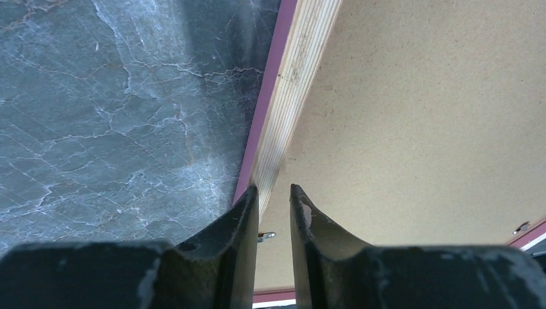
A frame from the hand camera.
- pixel (58, 239) depth value: 18.1 cm.
- further back: pixel (534, 24) or pixel (438, 152): Pixel (438, 152).
- sensor-to-pixel (163, 143) distance: 14.3 cm.
- pixel (461, 33) camera depth: 12.7 cm.
- distance pixel (438, 152) to pixel (163, 143): 17.5 cm.
- depth of pixel (53, 44): 10.2 cm.
